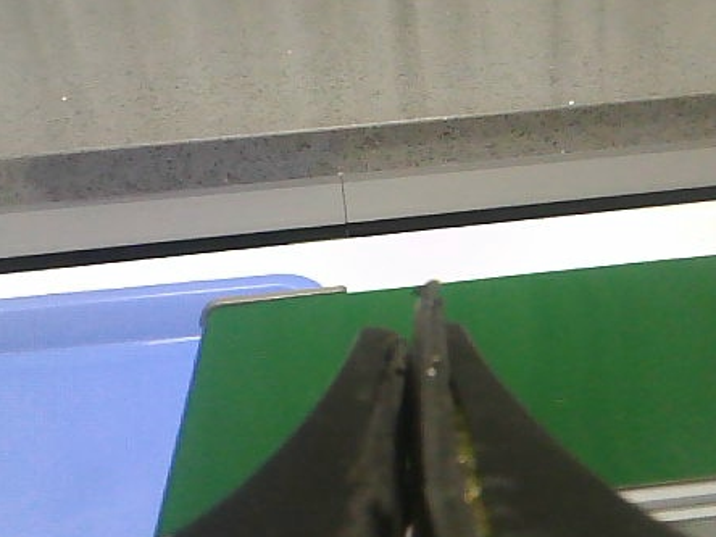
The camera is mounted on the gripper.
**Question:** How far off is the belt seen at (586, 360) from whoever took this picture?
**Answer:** Roughly 37.4 cm.

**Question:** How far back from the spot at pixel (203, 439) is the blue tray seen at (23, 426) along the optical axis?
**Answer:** Roughly 11.2 cm.

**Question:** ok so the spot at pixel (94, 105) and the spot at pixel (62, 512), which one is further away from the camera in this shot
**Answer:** The spot at pixel (94, 105).

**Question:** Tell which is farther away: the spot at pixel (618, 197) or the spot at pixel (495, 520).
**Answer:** The spot at pixel (618, 197).

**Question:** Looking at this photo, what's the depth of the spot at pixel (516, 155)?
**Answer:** Roughly 59.0 cm.

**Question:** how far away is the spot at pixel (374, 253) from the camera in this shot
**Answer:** Roughly 60.2 cm.

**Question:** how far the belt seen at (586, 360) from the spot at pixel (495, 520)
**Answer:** Roughly 31.9 cm.

